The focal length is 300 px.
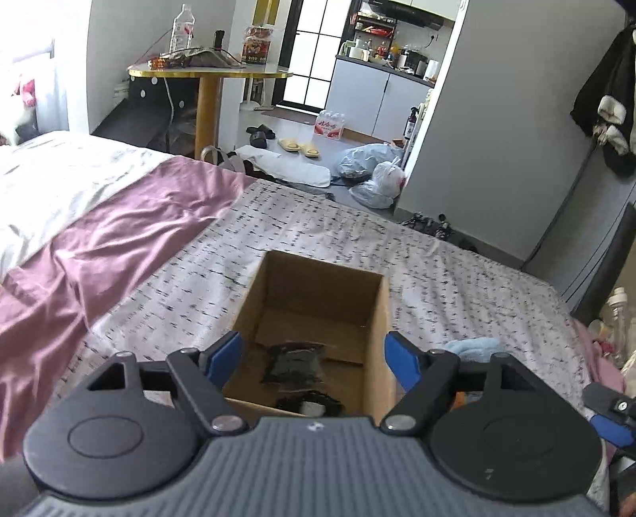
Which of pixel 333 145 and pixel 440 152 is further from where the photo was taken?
pixel 333 145

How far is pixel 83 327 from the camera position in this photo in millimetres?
291

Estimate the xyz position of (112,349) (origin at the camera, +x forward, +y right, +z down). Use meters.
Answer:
(0.275, -0.234, 0.097)

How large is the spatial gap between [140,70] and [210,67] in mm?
204

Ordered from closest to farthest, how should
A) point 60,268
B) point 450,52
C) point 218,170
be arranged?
1. point 60,268
2. point 218,170
3. point 450,52

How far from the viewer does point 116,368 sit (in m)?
0.08

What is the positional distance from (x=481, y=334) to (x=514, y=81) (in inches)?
50.31

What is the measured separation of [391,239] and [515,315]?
30.6cm

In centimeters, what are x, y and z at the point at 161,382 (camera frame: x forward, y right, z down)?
(8.5, -5.2, 3.9)

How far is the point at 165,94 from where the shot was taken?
39.06 inches

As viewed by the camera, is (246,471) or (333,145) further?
(333,145)

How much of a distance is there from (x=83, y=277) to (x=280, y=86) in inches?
123.05

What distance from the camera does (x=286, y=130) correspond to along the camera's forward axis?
2.35 metres

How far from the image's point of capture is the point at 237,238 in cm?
51.1

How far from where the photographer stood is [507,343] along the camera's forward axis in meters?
0.43

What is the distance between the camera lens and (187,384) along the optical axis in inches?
2.96

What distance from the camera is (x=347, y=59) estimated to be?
6.708 ft

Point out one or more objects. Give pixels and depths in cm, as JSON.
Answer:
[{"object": "mauve sheet", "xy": [119, 242], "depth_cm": 42.7}, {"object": "round gold-edged table", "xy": [210, 71], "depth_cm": 58.7}, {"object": "open cardboard box", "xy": [358, 294], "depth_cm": 36.2}, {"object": "pale blue plush", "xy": [474, 344], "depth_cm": 32.6}]
